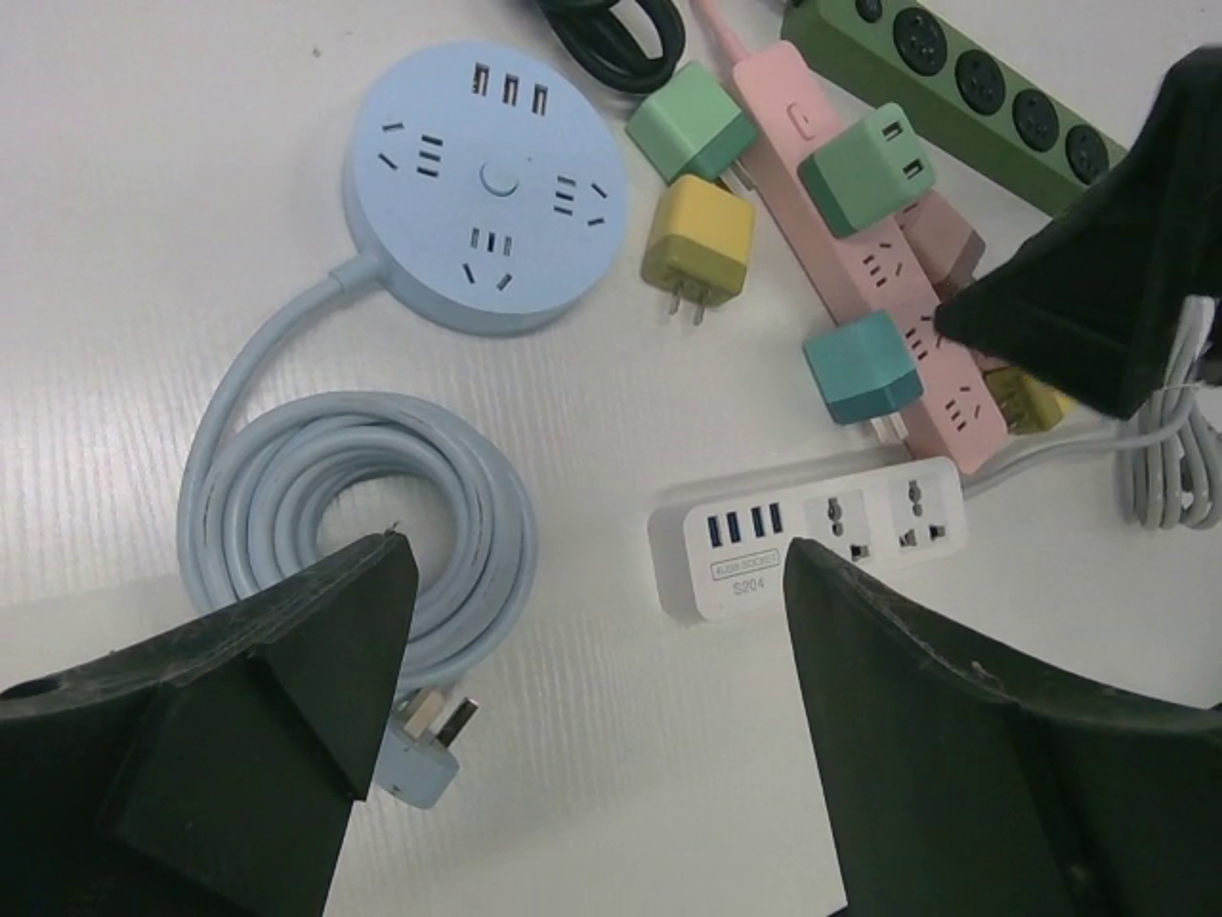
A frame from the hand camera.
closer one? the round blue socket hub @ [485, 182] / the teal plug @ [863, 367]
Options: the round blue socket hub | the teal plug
the round blue socket hub
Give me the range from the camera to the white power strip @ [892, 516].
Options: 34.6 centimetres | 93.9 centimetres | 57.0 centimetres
34.6 centimetres
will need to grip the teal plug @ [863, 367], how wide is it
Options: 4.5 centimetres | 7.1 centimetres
4.5 centimetres
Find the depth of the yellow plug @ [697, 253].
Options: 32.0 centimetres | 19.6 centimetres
32.0 centimetres
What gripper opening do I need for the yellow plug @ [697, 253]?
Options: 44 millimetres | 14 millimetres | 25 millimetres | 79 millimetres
44 millimetres
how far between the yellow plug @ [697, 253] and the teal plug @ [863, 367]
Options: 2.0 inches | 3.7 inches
3.7 inches
